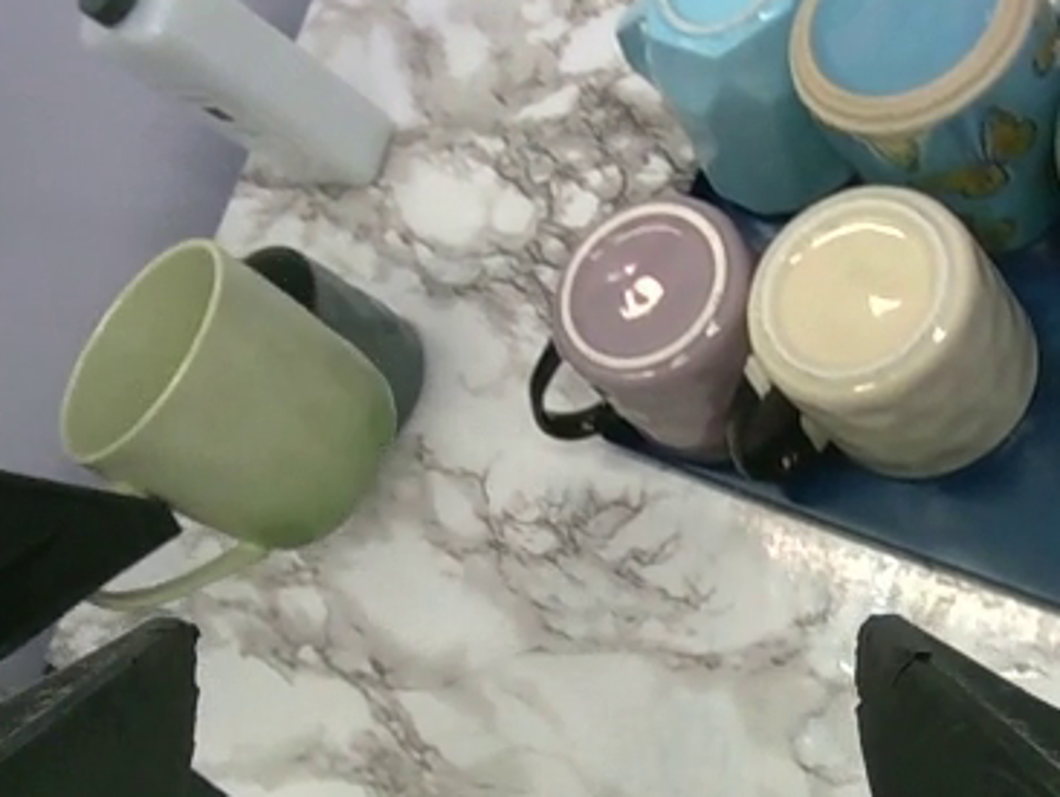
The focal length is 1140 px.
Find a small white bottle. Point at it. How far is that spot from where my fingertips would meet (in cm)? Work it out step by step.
Where the fingertips would meet: pixel (523, 647), depth ≈ 14.9 cm
Small white bottle: pixel (160, 18), depth ≈ 55.7 cm
Forward = object depth - fingertip depth = 55.7 - 14.9 = 40.8 cm
Right of the fingertips ≈ -19.6 cm
Down from the fingertips ≈ -25.5 cm
Distance = sqrt(forward^2 + right^2 + down^2) = sqrt(40.8^2 + (-19.6)^2 + (-25.5)^2) = 52.0 cm
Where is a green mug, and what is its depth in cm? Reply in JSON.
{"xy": [218, 401], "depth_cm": 36.4}
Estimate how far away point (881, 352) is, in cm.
38.3
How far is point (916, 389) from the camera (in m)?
0.382
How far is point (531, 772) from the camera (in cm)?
52.1
